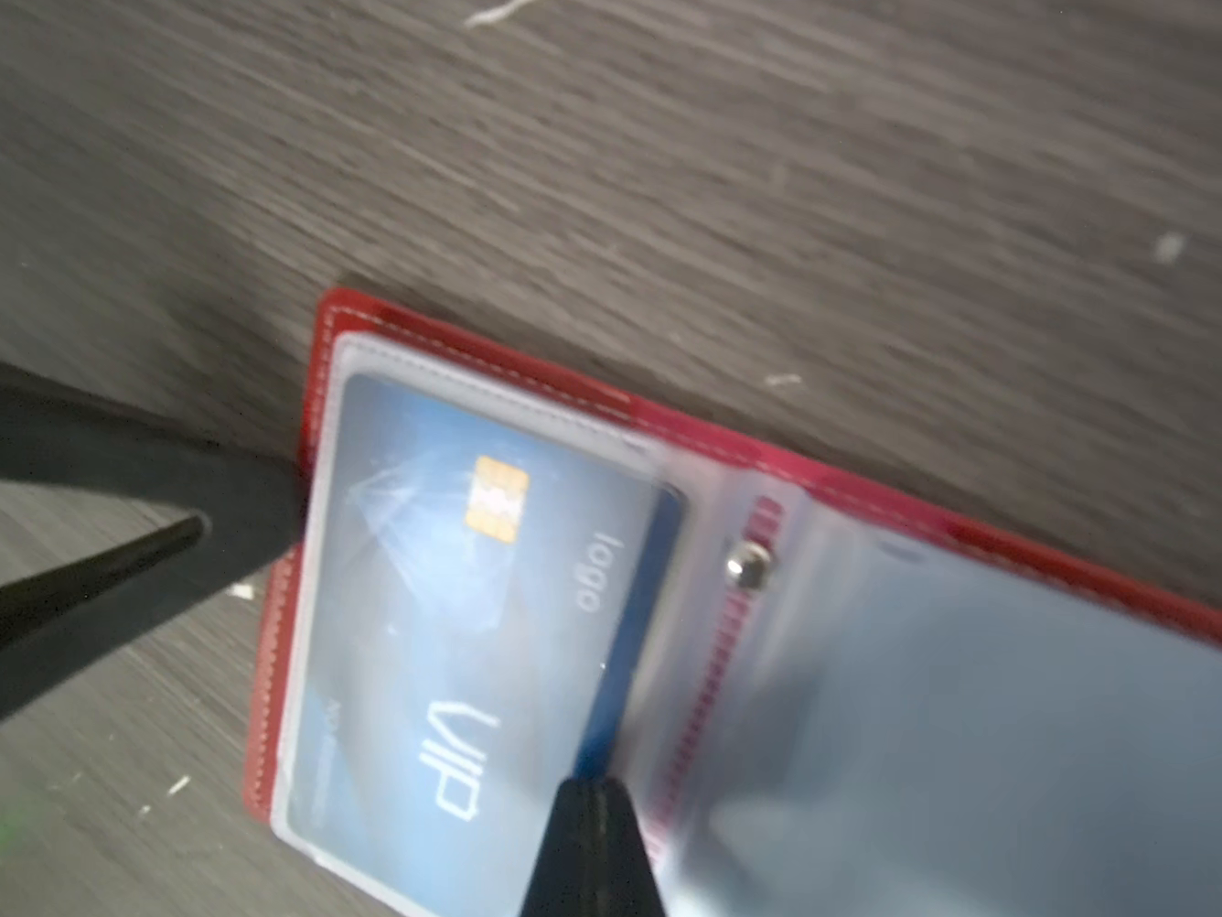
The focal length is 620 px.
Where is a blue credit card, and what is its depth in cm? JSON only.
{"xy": [493, 542], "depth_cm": 9.0}
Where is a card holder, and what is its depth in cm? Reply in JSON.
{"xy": [980, 775], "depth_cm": 7.9}
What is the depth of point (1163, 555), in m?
0.07
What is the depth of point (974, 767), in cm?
7.9
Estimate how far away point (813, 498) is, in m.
0.08
